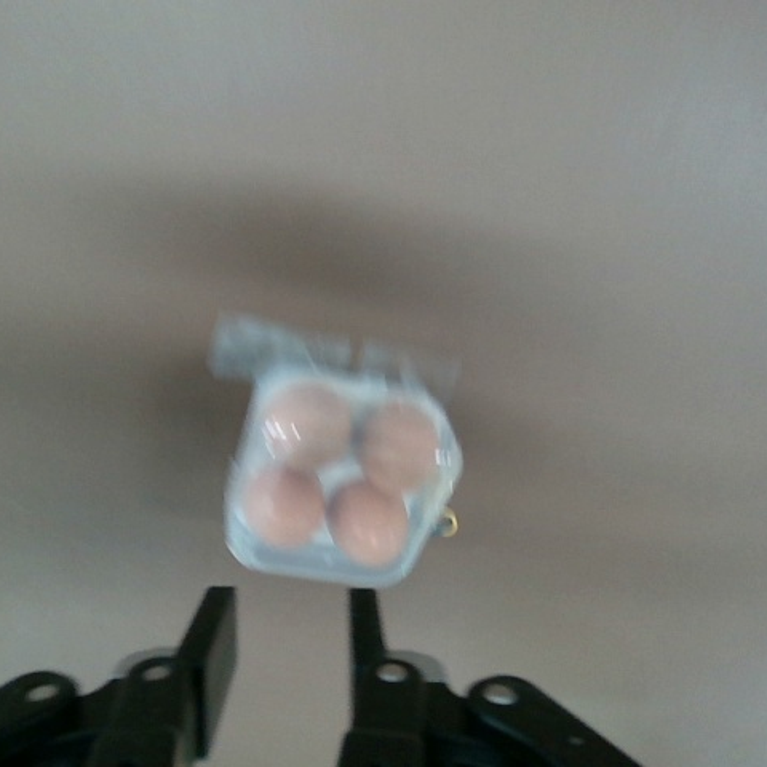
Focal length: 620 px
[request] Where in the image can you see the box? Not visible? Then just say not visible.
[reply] <342, 478>
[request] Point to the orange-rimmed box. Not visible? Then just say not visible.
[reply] not visible
